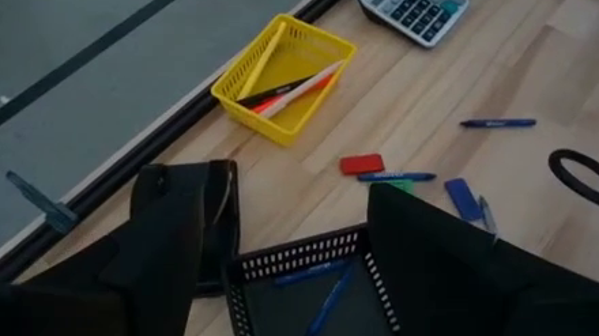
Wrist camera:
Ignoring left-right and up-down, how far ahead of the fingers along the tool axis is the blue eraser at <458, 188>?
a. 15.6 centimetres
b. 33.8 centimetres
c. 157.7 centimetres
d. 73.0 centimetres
b. 33.8 centimetres
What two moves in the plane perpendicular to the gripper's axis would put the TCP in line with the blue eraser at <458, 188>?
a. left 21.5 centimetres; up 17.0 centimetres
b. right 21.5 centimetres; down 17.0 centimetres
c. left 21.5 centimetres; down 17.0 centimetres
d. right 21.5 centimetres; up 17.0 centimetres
b. right 21.5 centimetres; down 17.0 centimetres
